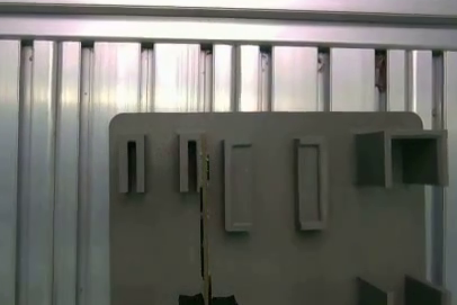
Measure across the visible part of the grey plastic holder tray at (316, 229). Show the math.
True size: about 20.6 cm
Opposite edges: (110, 244), (424, 244)
Apparent size = 424 - 110 = 314 px
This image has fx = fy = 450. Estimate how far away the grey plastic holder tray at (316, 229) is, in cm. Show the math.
Distance = focal length * true size / apparent size = 450 * 20.6 / 314 = 29.5 cm
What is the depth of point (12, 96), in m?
0.295
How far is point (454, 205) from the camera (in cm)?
30.1
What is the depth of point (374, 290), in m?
0.265
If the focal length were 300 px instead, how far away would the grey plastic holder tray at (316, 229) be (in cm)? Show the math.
Distance = focal length * true size / apparent size = 300 * 20.6 / 314 = 19.7 cm
